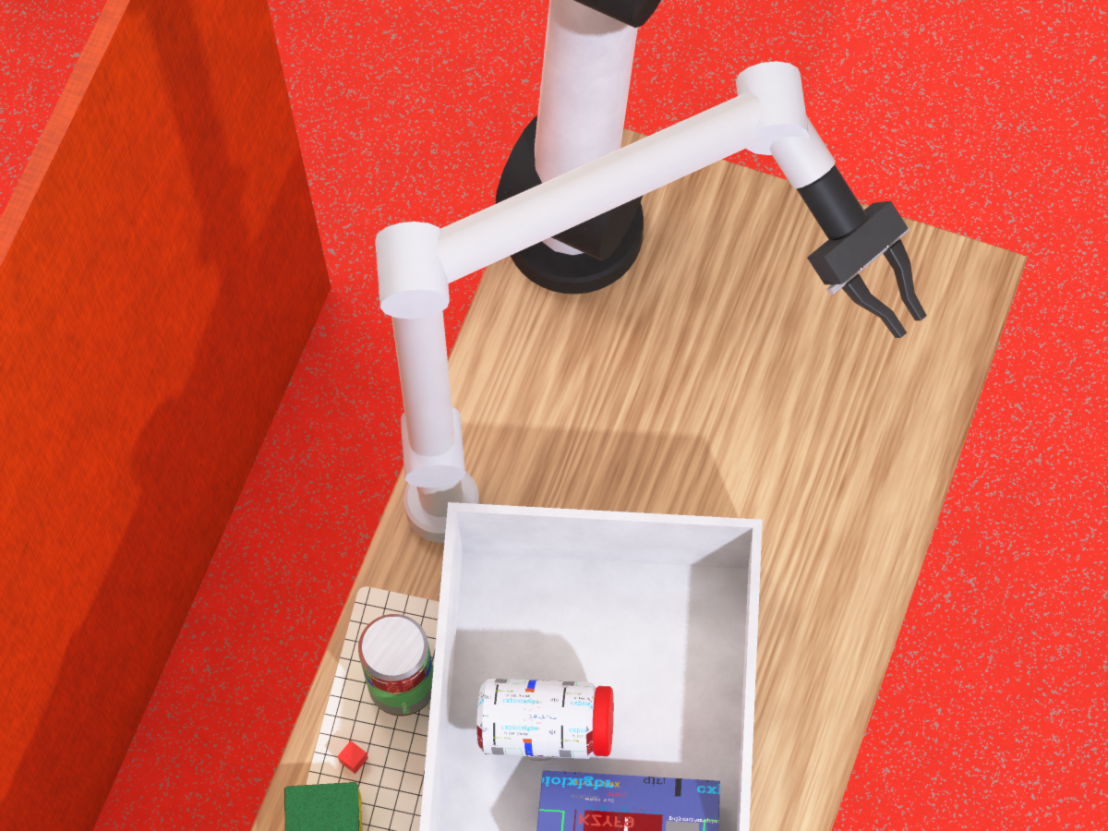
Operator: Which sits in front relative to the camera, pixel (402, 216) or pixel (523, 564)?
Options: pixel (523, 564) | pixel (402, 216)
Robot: pixel (523, 564)
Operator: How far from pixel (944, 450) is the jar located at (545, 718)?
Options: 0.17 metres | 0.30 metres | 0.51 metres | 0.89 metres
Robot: 0.51 metres
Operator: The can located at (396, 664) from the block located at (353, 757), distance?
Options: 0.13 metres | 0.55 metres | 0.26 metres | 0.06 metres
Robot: 0.13 metres
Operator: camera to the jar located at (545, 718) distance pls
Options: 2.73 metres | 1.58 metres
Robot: 2.73 metres
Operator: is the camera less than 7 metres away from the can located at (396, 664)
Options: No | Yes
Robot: Yes
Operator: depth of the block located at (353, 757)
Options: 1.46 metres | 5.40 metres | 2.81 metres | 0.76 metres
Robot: 2.81 metres
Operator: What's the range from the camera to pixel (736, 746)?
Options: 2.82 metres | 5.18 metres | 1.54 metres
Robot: 2.82 metres
